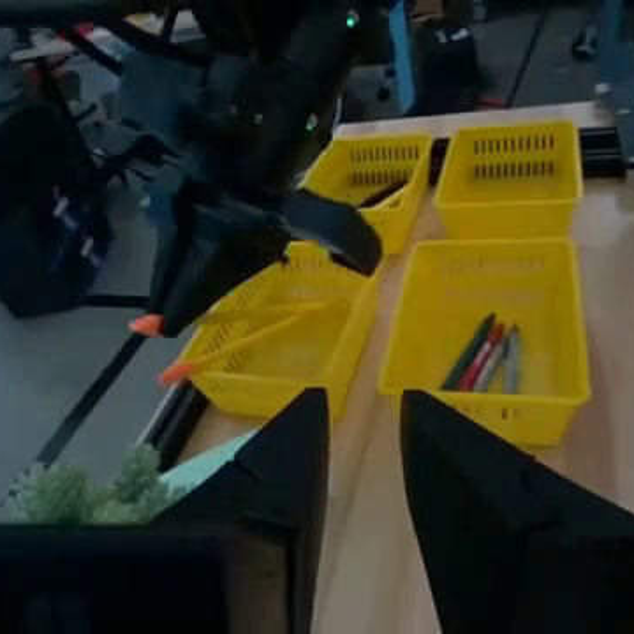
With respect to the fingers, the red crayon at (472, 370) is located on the right.
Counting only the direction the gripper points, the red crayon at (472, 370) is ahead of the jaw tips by 10 inches.
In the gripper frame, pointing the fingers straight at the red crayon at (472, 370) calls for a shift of 4 inches to the right and 4 inches down.
